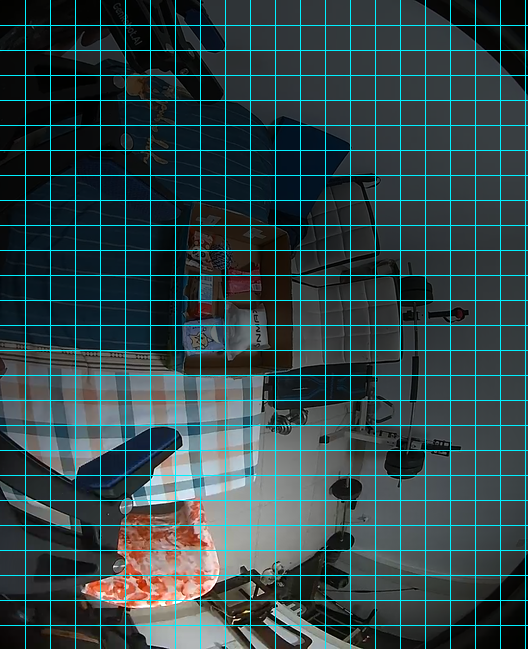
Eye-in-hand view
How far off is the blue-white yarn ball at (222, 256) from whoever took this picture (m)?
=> about 0.524 m
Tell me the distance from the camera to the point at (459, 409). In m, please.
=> about 1.336 m
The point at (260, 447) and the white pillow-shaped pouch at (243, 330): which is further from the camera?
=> the point at (260, 447)
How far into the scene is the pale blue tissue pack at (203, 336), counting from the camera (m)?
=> about 0.509 m
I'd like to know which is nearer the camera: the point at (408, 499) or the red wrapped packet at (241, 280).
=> the red wrapped packet at (241, 280)
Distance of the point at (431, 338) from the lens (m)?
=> about 1.609 m
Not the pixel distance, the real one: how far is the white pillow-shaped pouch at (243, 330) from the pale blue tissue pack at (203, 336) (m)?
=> about 0.085 m
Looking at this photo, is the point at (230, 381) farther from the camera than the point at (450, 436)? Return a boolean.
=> false
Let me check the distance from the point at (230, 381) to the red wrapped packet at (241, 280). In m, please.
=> about 0.236 m
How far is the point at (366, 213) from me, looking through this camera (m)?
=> about 0.928 m
